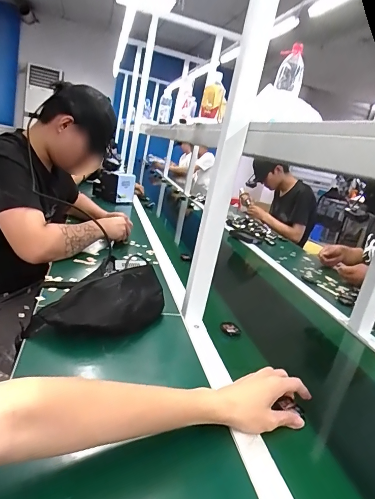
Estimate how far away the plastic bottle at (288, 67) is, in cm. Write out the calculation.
Edge pixels: (296, 42), (286, 91)
True span ~ 16.6 cm
Span in the image = sqrt((296 - 286)**2 + (91 - 42)**2) = 50 px
Focal length ~ 360 px
Depth = focal length * true span / span in the image = 360 * 16.6 / 50 = 119.5 cm
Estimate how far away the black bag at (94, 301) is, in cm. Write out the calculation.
Edge pixels: (32, 316), (161, 313)
True span ~ 25.3 cm
Span in the image = sqrt((161 - 32)**2 + (316 - 313)**2) = 129 px
Depth = focal length * true span / span in the image = 360 * 25.3 / 129 = 70.6 cm
